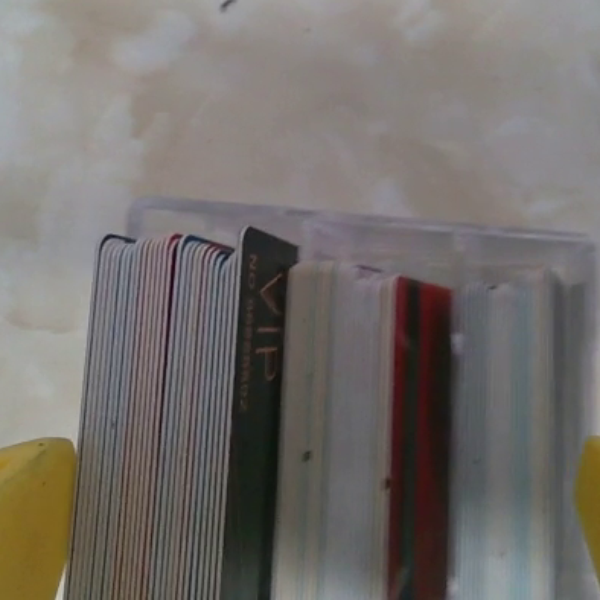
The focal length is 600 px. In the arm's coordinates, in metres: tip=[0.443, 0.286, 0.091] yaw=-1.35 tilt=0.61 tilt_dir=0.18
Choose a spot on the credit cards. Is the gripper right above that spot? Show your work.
Credit cards: at (296, 418)
Where the gripper would land: (327, 452)
Offset right in the picture: about -0.006 m
Offset up in the picture: about 0.005 m
Picture right, in the arm's axes = (cos(yaw), sin(yaw)) = (cos(-1.35), sin(-1.35)) = (0.219, -0.976)
Picture up, in the arm's axes = (-sin(yaw), cos(yaw)) = (0.976, 0.219)
Move = offset right * picture right + offset up * picture up = -0.006 * (0.219, -0.976) + 0.005 * (0.976, 0.219) = (0.004, 0.007) m
Goal = tip + move = (0.443, 0.286) + (0.004, 0.007) = (0.447, 0.293) m
Distance to move = sqrt(0.004^2 + 0.007^2) = 0.008 m
Lined up (within 0.02 m)? 0.008 < 0.02, so yes
